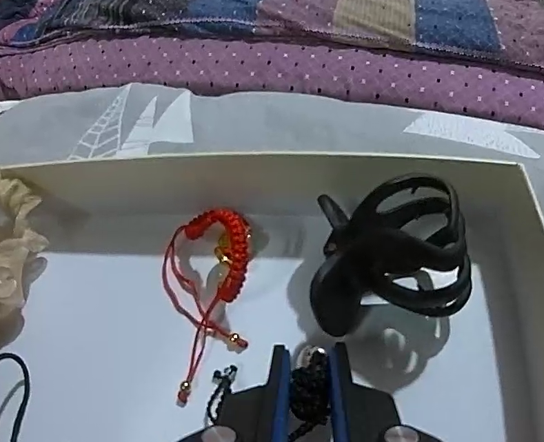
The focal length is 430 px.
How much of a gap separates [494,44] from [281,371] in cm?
79.0

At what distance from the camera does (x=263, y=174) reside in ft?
0.492

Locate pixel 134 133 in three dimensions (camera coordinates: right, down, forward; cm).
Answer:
(-7.2, -4.6, 21.1)

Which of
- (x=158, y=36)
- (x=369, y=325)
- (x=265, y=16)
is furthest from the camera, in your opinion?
(x=158, y=36)

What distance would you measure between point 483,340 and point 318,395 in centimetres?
6.5

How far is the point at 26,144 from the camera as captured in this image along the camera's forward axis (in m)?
0.226

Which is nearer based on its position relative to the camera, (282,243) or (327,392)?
(327,392)

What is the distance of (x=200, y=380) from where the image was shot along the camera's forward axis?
0.133 meters

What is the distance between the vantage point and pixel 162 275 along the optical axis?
0.158 metres

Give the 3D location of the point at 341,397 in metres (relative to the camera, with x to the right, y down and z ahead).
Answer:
(0.015, 0.039, 0.088)

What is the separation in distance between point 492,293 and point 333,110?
0.122m

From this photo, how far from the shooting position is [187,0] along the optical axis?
2.847ft

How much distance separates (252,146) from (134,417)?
0.421ft

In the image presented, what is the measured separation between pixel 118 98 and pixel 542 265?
9.05 inches

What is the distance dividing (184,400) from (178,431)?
0.035ft

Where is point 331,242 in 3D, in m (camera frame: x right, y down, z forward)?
(0.019, 0.007, 0.132)

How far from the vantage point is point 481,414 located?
4.53 inches

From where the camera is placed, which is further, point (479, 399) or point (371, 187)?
point (371, 187)

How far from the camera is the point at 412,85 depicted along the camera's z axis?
696 millimetres

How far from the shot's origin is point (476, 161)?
0.440 ft

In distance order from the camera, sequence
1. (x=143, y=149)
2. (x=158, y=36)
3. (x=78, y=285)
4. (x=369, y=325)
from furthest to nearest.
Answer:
(x=158, y=36) > (x=143, y=149) > (x=78, y=285) > (x=369, y=325)

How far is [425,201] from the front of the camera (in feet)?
0.394

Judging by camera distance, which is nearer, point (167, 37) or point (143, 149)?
point (143, 149)
